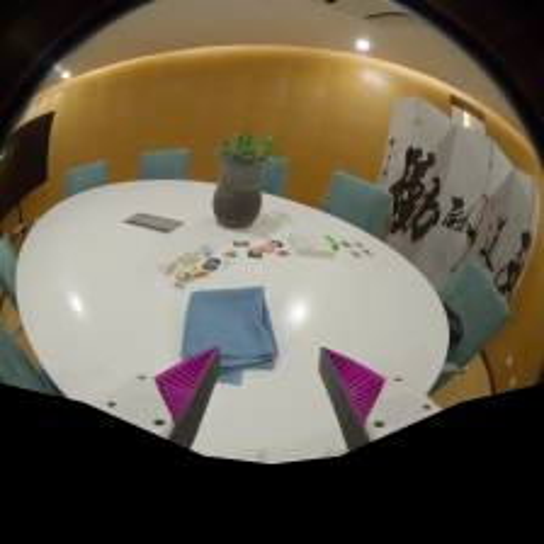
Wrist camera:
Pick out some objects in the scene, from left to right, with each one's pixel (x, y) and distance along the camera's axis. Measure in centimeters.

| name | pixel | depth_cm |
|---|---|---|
| teal chair | [173, 163] | 153.8 |
| blue folded cloth | [234, 321] | 43.7 |
| dark gray vase | [236, 195] | 74.9 |
| green potted plant | [236, 195] | 74.9 |
| teal chair | [273, 178] | 158.5 |
| teal chair | [358, 202] | 138.3 |

